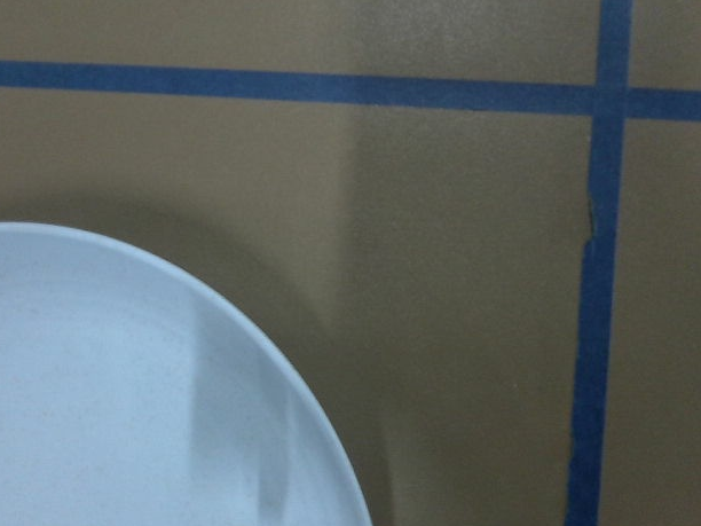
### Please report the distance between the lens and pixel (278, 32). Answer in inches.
I'd say 7.2 in.

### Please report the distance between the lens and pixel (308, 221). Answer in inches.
I'd say 7.0 in.

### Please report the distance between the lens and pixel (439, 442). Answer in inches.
I'd say 6.6 in.

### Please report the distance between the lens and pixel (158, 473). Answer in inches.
I'd say 6.8 in.

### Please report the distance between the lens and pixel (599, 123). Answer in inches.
I'd say 6.6 in.

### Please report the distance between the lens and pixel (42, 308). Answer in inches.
I'd say 6.9 in.

